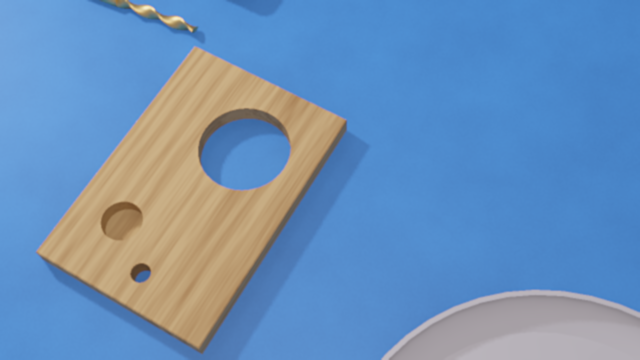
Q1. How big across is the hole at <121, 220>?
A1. 1.8 cm.

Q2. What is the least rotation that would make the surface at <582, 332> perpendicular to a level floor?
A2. 74°.

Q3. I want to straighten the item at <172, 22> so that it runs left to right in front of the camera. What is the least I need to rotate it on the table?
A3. 25°.

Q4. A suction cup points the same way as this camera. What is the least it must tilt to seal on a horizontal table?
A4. 26°.

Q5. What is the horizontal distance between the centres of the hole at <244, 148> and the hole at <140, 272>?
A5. 7.0 cm.

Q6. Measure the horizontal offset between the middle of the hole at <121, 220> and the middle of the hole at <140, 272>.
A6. 2.5 cm.

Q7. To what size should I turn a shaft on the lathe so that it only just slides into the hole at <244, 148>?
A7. 4.1 cm.

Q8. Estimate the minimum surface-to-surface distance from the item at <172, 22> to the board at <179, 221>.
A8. 1.1 cm.

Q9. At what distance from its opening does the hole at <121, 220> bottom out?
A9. 0.8 cm.

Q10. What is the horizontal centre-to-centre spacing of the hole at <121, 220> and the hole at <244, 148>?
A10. 6.1 cm.

